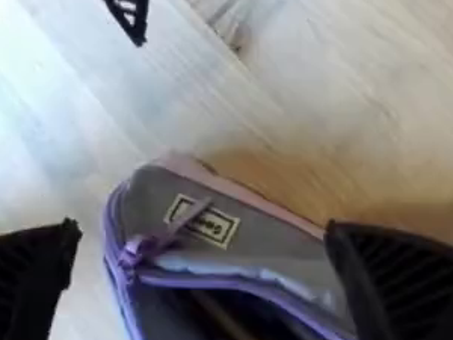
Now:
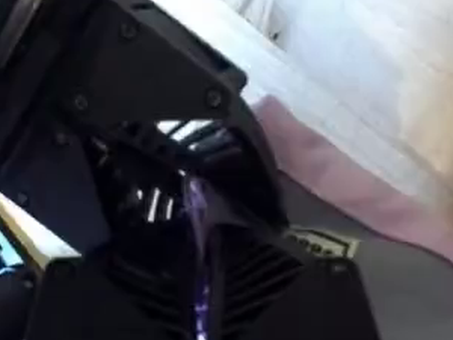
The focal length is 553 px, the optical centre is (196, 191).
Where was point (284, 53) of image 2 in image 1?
[243, 64]
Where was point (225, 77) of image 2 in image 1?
moved
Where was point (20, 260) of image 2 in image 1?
out of view
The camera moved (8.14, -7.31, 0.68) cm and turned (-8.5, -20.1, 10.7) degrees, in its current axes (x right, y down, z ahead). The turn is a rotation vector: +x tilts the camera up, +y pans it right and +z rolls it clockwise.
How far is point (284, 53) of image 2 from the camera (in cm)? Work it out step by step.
In image 1: (243, 64)
Lens distortion: small
With the camera's turn undone = (243, 64) rotated by (8.5, 20.1, -10.7) degrees = (423, -70)
Parallax in x = 423 - 284 = 139 px
Pixels from centre = 423 - 196 = 227 px
Depth = (focal length × move right - pixels from centre × move ahead) / parallax = (553 × 8.14 - 227 × 0.68) / 139 = (4501.42 - 154.36) / 139 = 4347.06 / 139 = 31.3 cm
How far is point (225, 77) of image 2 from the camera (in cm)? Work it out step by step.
In image 1: it moved, so can't triangulate
Depth by eye ≈ 18.5 cm
